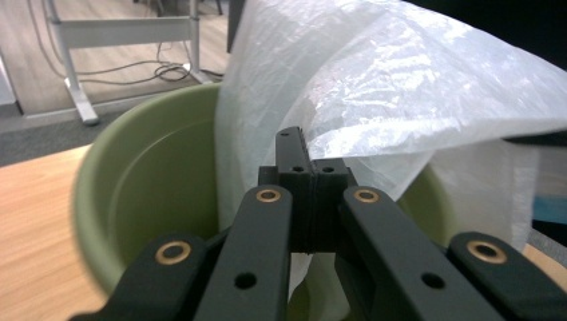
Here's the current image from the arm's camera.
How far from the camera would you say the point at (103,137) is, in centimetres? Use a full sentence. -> From the lens, the point at (103,137) is about 16.9 cm away.
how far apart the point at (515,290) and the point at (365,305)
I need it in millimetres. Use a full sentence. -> distance from the point at (515,290) to the point at (365,305) is roughly 29 mm
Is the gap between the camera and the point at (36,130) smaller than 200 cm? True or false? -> True
